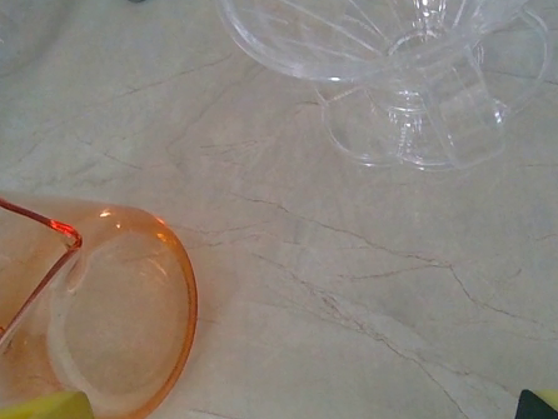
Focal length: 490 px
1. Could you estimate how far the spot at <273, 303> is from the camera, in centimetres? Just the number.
20.6
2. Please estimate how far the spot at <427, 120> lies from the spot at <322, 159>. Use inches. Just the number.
1.9
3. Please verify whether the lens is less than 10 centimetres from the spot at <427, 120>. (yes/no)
No.
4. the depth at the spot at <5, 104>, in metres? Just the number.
0.329
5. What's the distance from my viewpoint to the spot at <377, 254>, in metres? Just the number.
0.194
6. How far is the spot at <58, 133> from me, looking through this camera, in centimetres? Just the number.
29.9
